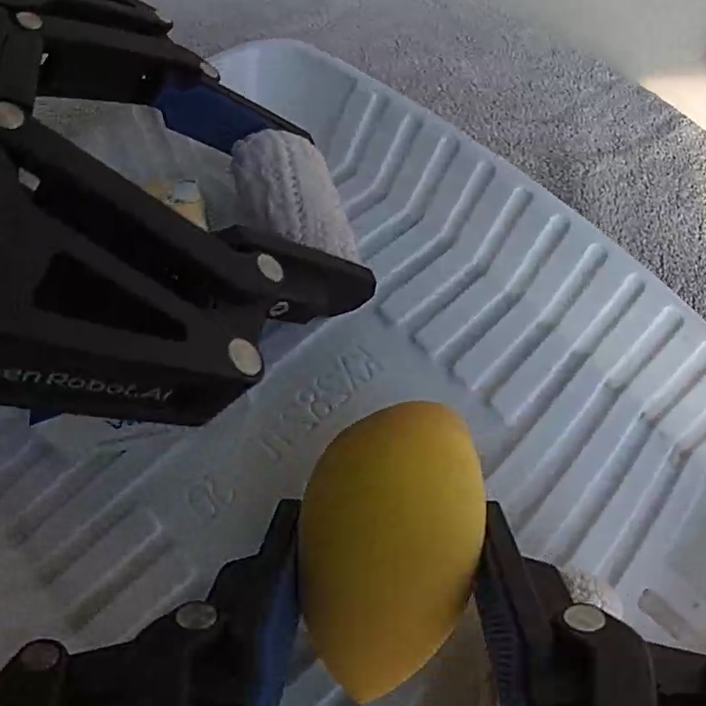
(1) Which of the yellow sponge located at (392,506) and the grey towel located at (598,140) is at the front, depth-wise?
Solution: yellow sponge
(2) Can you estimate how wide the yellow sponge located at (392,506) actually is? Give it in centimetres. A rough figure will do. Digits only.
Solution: 3
